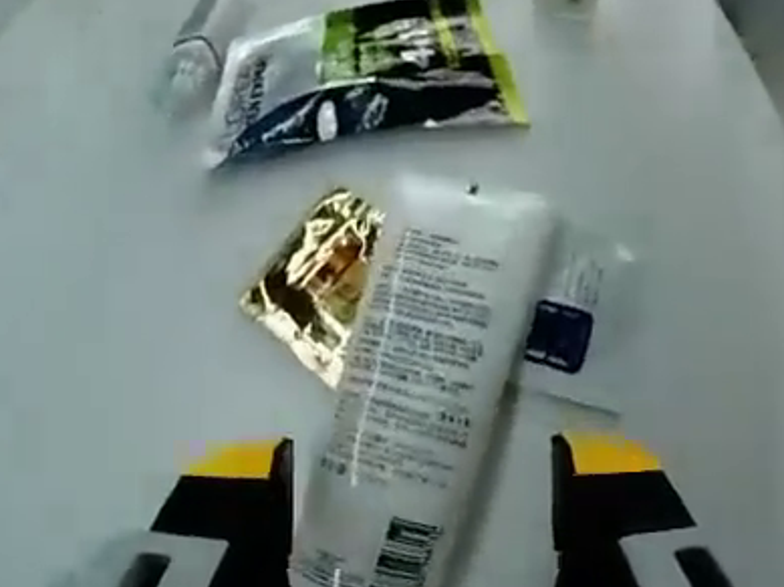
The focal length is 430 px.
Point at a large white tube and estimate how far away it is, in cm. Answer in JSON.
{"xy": [418, 388], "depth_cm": 11.5}
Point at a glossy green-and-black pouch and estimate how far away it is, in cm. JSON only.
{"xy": [367, 95], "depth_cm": 19.5}
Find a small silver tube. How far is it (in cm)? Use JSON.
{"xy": [200, 33], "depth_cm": 20.8}
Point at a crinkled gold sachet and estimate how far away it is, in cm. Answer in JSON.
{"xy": [311, 289], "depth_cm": 15.8}
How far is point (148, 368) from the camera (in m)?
0.151
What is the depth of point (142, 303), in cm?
16.4
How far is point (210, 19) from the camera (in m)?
0.216
